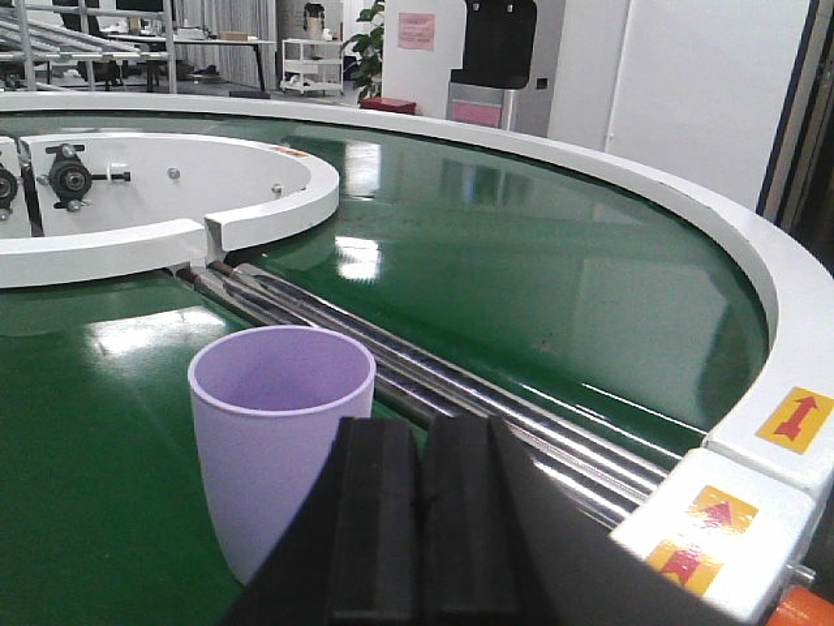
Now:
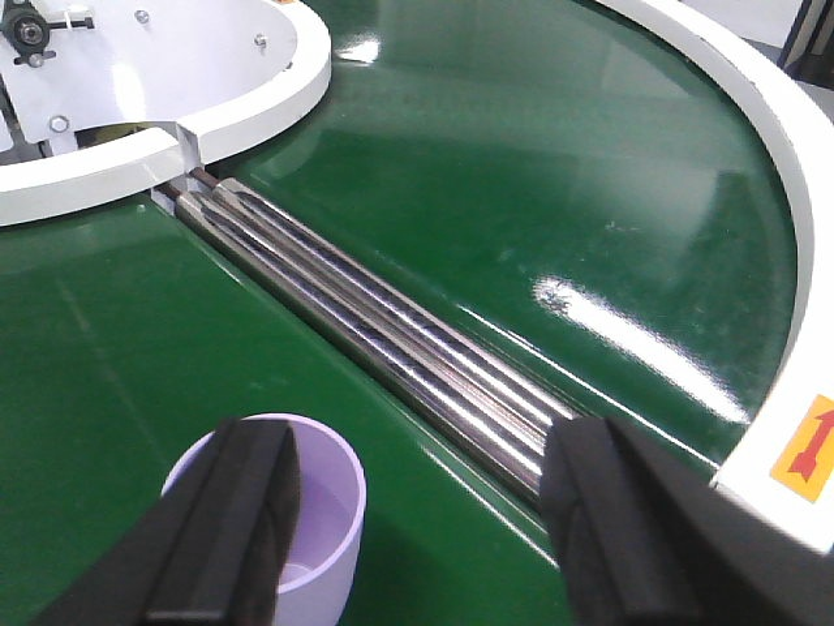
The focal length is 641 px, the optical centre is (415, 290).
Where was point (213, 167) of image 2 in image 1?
[233, 257]
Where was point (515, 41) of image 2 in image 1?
[498, 189]
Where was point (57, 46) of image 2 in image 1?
[95, 196]
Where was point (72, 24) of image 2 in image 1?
[112, 176]
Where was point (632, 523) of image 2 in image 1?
on the gripper
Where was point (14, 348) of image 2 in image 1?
[38, 367]
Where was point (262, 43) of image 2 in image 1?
[278, 191]
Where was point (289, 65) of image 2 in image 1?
[303, 189]
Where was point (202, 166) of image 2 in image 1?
[222, 256]
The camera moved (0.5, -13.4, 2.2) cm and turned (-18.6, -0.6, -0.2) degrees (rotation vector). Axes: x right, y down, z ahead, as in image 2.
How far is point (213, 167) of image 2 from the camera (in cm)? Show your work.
Same point in image 1: (233, 257)
Lens distortion: small
With the camera's turn undone = (233, 257) rotated by (18.6, 0.6, 0.2) degrees = (228, 37)
Shift in y = 37 - 167 = -130 px
Pixels from centre = 37 - 290 = -253 px
Depth = (focal length × move down - pixels from centre × move ahead) / shift = (641 × (-13.4) - (-253) × 2.2) / (-130) = (-8589.4 - (-556.6)) / (-130) = -8032.8 / (-130) = 61.8 cm
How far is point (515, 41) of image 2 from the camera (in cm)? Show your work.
Same point in image 1: (498, 189)
Lens distortion: small
With the camera's turn undone = (498, 189) rotated by (18.6, 0.6, 0.2) degrees = (516, -44)
Shift in y = -44 - 41 = -85 px
Pixels from centre = -44 - 290 = -334 px
Depth = (focal length × move down - pixels from centre × move ahead) / shift = (641 × (-13.4) - (-334) × 2.2) / (-85) = (-8589.4 - (-734.8)) / (-85) = -7854.6 / (-85) = 92.4 cm
